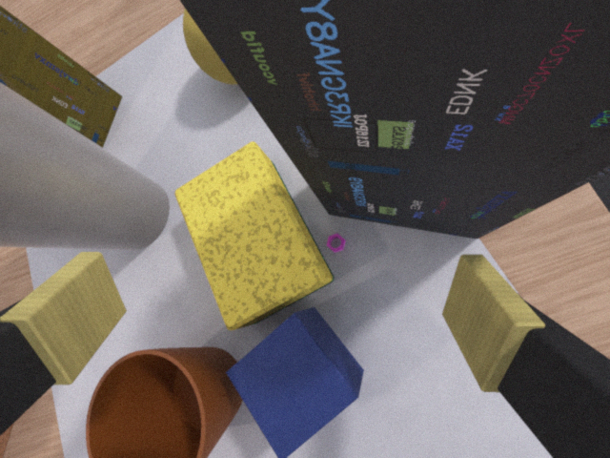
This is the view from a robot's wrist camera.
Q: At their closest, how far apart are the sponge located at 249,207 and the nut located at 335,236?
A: approx. 5 millimeters
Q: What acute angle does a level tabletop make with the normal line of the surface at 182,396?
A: approx. 90°
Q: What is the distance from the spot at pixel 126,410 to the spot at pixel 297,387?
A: approx. 95 millimeters
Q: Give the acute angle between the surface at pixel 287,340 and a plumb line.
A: approx. 90°
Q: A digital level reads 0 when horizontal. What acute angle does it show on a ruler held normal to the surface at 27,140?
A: approx. 6°
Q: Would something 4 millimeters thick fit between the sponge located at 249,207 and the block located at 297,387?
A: yes
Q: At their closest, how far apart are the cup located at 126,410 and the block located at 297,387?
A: approx. 9 millimeters
